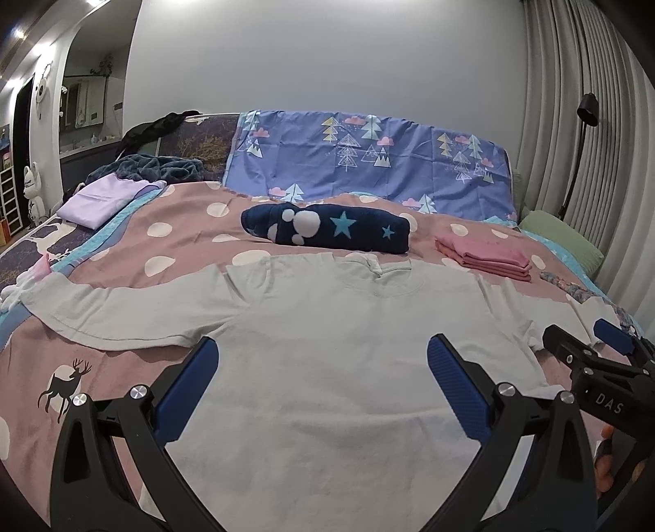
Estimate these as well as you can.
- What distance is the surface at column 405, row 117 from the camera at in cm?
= 119.0
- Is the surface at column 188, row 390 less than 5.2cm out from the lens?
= No.
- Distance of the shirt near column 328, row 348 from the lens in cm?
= 27.3
